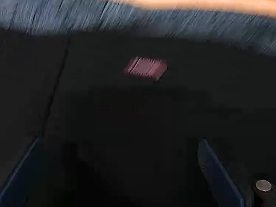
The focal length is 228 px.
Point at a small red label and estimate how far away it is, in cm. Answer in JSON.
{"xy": [146, 67], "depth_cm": 15.1}
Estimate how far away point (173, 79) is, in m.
0.146
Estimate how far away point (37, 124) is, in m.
0.145
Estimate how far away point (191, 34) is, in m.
0.154
